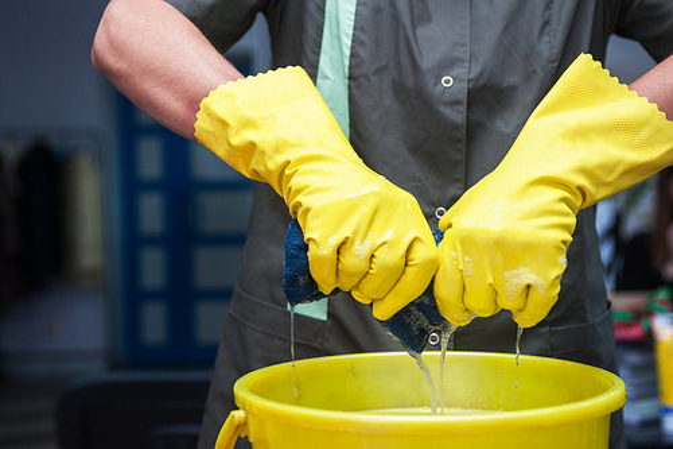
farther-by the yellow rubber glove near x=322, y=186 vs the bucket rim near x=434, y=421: 13 cm
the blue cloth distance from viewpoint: 81 cm
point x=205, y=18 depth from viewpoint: 105 cm
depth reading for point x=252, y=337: 107 cm
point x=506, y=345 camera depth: 103 cm
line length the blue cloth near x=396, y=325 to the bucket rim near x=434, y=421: 14 cm
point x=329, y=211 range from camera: 78 cm
